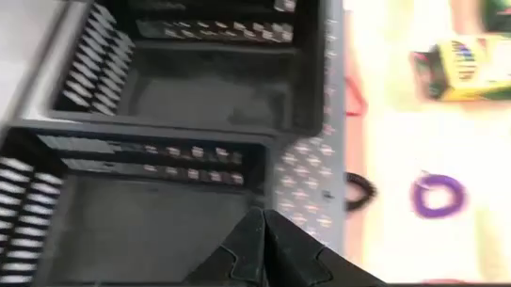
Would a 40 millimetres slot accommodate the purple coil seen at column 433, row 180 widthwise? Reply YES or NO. NO
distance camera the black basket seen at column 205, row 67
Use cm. That's 23.1 centimetres.
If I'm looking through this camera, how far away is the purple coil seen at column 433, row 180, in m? Estimated at 0.327 metres.
